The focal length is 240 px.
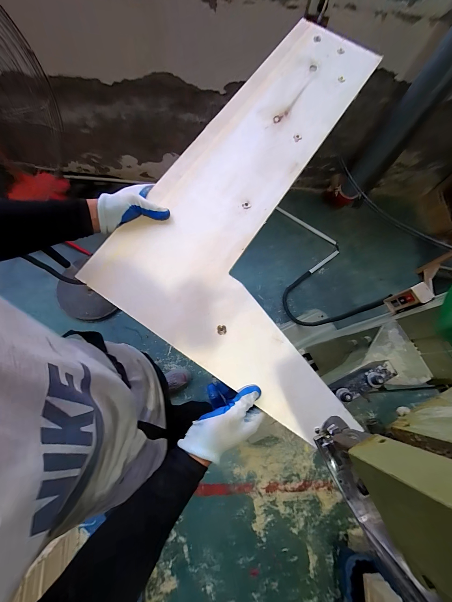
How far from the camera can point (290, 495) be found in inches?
47.61

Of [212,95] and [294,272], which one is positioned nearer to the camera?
[212,95]

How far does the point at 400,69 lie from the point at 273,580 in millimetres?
2410

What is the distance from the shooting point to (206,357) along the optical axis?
407 millimetres

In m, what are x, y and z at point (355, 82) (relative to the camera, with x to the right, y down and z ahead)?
(0.289, -0.490, 0.539)

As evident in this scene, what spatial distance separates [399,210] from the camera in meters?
1.942

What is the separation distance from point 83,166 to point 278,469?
7.386 ft

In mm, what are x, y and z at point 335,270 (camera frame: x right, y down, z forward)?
(735, -204, 1611)

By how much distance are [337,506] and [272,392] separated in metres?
1.292

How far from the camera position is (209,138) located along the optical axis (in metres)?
0.502

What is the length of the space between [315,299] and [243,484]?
1.100 metres

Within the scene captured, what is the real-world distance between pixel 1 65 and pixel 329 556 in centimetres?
282.0

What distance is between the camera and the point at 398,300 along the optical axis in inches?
26.49

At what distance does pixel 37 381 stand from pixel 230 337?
10.58 inches

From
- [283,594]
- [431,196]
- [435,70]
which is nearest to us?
[435,70]

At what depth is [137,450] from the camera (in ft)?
1.538

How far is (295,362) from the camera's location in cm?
40.2

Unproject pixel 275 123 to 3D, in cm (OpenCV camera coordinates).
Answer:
(10.8, -38.4, 52.0)

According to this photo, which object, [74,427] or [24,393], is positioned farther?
[74,427]

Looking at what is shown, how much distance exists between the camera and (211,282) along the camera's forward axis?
437 millimetres

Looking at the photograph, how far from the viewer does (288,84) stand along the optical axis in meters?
0.542

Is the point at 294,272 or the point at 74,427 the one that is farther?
the point at 294,272

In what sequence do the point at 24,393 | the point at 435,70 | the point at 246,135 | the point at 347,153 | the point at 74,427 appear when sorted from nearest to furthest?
the point at 24,393 < the point at 74,427 < the point at 246,135 < the point at 435,70 < the point at 347,153
